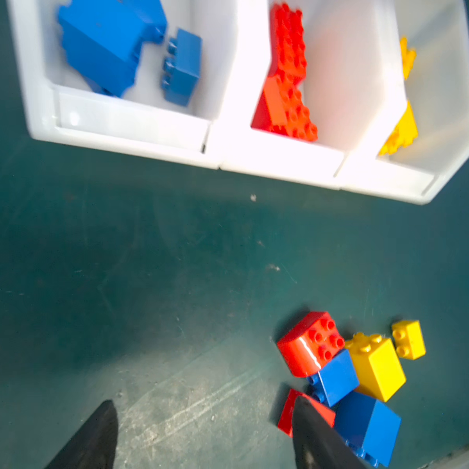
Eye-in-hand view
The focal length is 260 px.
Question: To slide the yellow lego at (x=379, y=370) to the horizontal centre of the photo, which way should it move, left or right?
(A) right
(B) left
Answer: (B) left

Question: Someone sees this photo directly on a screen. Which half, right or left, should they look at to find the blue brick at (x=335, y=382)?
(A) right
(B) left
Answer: (A) right

